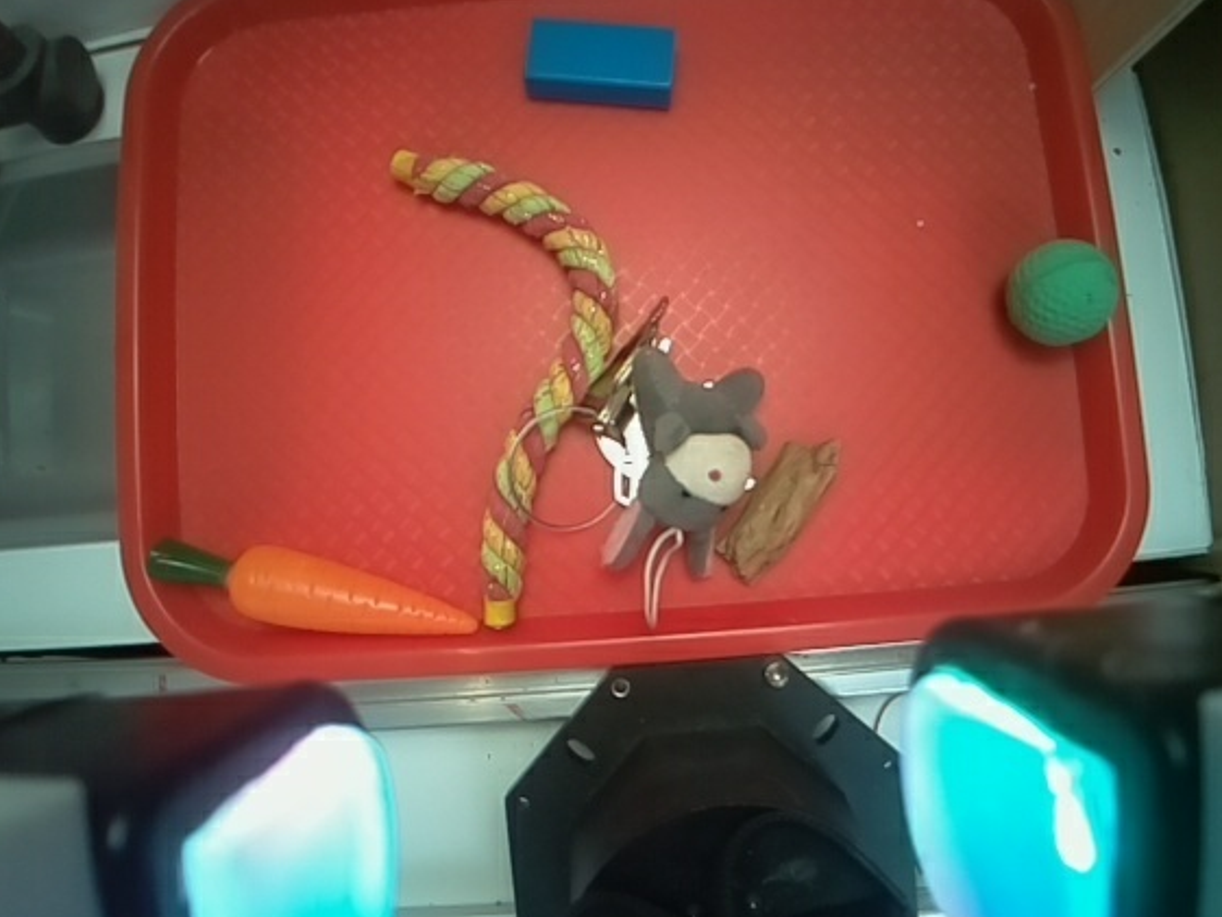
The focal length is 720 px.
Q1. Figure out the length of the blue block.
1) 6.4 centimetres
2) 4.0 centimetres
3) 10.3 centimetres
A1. 1

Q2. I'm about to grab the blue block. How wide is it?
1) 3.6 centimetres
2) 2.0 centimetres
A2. 1

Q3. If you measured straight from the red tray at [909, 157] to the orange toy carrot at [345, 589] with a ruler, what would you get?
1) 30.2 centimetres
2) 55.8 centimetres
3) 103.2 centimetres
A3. 1

